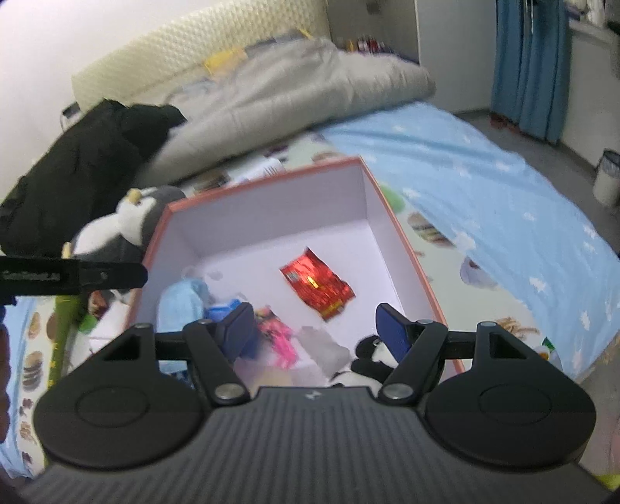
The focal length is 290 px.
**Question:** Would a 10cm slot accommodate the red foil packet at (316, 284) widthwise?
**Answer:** yes

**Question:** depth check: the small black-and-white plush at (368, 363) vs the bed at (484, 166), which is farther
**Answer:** the bed

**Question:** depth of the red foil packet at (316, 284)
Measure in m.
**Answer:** 0.371m

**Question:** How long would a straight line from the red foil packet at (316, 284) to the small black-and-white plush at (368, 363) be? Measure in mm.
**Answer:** 123mm

